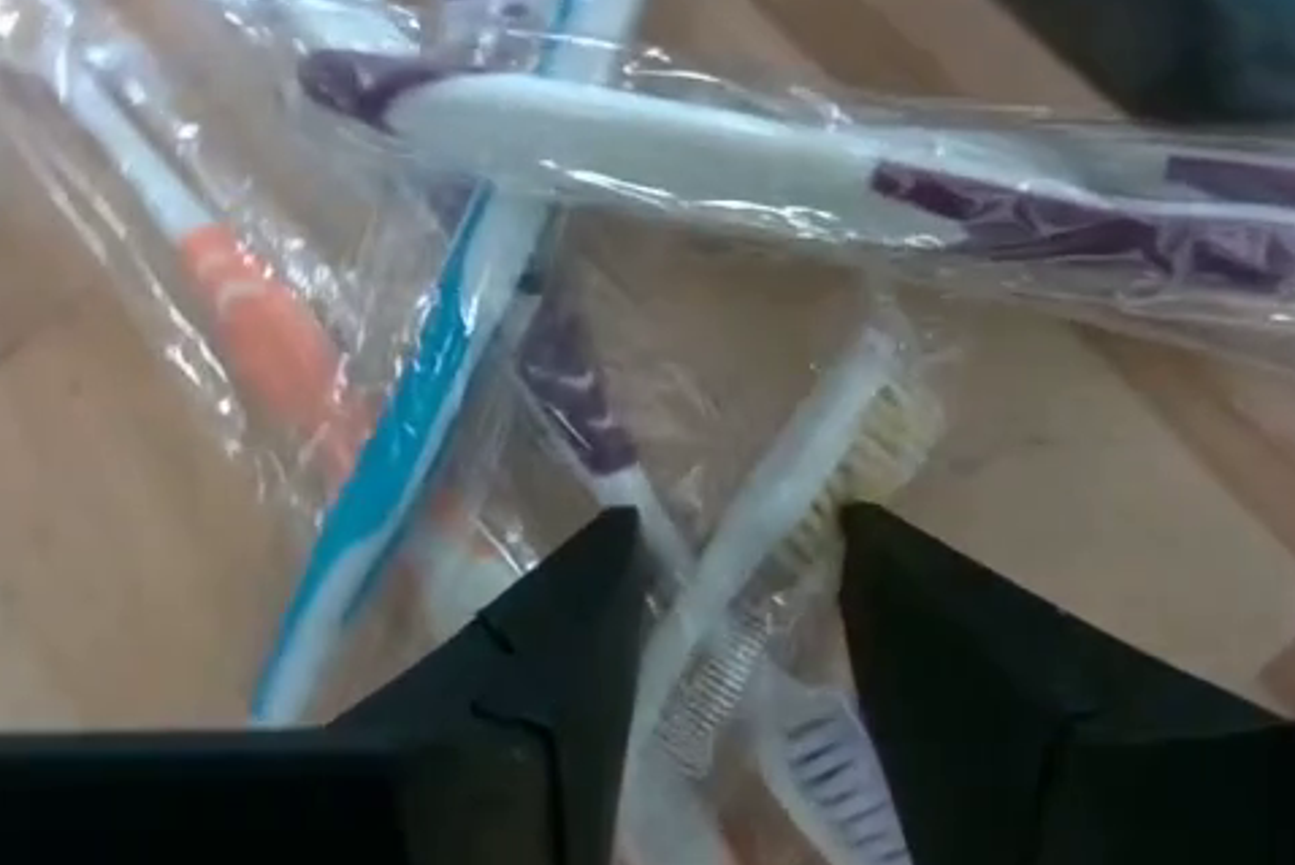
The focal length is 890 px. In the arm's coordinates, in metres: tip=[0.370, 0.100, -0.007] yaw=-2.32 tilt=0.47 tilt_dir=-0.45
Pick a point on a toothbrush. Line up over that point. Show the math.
Toothbrush: at (971, 199)
Spot straight below the gripper: (761, 549)
Error right in the image ≈ 0.023 m
Error up in the image ≈ 0.037 m
Image right, in the arm's axes = (cos(yaw), sin(yaw)) = (cos(-2.32), sin(-2.32)) = (-0.681, -0.732)
Image up, in the arm's axes = (-sin(yaw), cos(yaw)) = (0.732, -0.681)
Move = error right × image right + error up × image up = 0.023 × (-0.681, -0.732) + 0.037 × (0.732, -0.681) = (0.011, -0.042) m
Target = tip + move = (0.370, 0.100) + (0.011, -0.042) = (0.381, 0.058) m
Distance to move = √(0.011² + (-0.042)²) = 0.043 m
Lined up to begin with (within 0.02 m)? 0.043 ≥ 0.02, so no
